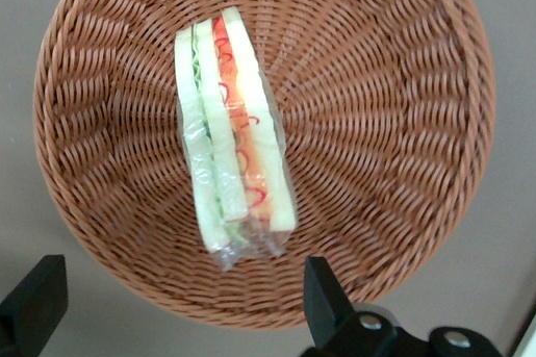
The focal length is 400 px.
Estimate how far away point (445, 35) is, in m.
0.245
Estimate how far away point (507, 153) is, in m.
0.309
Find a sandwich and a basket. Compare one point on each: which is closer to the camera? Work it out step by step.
Sandwich: at (232, 149), depth ≈ 19.7 cm
Basket: at (381, 87), depth ≈ 28.7 cm
Comparison: 19.7 < 28.7
Answer: sandwich
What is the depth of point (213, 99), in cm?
20.1
